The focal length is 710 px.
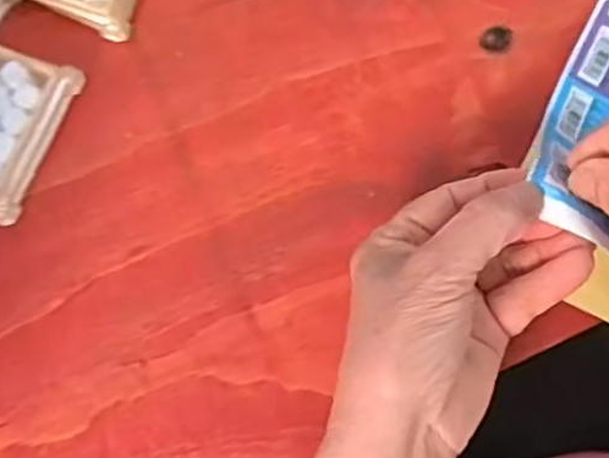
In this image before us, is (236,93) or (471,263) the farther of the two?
(236,93)

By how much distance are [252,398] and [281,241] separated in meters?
0.072

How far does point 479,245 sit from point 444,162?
0.290 ft

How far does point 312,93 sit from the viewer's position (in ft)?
1.133

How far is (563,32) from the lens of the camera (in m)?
0.335

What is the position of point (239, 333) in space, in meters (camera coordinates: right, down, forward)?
(-0.028, 0.048, 0.326)

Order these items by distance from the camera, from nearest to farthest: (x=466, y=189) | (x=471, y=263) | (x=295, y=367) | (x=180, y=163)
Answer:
(x=471, y=263) → (x=466, y=189) → (x=295, y=367) → (x=180, y=163)

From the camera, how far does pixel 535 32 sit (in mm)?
338

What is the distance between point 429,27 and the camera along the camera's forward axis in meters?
0.347

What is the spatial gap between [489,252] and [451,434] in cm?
6.8

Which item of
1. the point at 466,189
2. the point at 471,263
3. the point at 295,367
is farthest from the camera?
the point at 295,367

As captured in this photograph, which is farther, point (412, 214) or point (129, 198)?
point (129, 198)

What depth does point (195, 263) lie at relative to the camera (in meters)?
0.338

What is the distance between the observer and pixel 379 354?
0.244 metres

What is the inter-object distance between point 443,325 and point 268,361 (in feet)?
0.329

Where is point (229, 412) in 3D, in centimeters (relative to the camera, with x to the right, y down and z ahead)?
(-3.2, 8.1, 31.6)

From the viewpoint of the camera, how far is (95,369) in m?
0.332

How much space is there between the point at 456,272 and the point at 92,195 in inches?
7.48

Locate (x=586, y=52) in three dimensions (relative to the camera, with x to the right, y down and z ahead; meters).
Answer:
(0.133, -0.083, 0.321)

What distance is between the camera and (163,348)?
33.0 centimetres

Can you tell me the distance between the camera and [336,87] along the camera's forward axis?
13.57 inches

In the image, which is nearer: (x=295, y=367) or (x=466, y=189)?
(x=466, y=189)

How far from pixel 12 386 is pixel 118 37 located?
0.563ft
